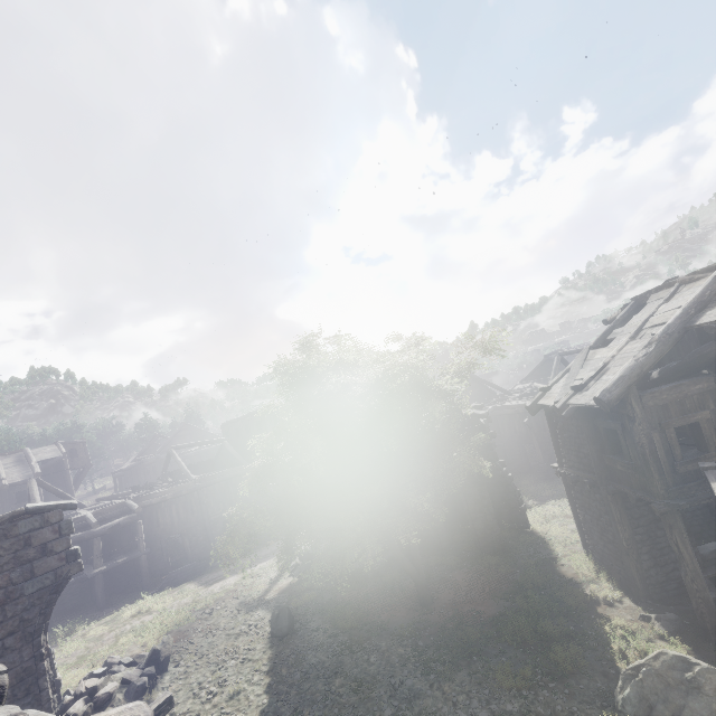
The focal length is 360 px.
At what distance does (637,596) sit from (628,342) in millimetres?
8296

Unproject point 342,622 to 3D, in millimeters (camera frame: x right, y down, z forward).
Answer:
(-574, 10064, 13617)

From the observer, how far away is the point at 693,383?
1006cm

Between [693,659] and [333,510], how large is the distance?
30.8 feet

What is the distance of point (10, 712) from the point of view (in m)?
3.41

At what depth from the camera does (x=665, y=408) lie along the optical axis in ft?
33.1

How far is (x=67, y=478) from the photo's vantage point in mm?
35469

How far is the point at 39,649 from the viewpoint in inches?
398

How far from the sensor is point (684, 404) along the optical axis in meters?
10.1

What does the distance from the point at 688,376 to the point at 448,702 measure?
11.6 metres

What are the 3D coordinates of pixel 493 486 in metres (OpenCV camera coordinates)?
(7.64, 7.20, 20.12)

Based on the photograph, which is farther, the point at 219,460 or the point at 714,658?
the point at 219,460

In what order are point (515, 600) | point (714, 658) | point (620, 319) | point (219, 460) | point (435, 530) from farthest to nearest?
point (219, 460), point (435, 530), point (620, 319), point (515, 600), point (714, 658)

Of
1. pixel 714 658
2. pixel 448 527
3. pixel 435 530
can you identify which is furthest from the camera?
pixel 448 527

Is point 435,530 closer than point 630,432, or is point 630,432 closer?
point 630,432

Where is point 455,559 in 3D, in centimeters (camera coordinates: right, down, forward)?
(463, 954, 1692)

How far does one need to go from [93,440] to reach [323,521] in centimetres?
5869

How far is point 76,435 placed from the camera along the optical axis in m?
52.9

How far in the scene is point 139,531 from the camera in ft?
75.8

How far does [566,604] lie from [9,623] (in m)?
16.8

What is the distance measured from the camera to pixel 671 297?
12469mm

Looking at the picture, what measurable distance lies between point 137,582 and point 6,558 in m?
16.3

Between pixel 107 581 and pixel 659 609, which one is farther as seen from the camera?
pixel 107 581
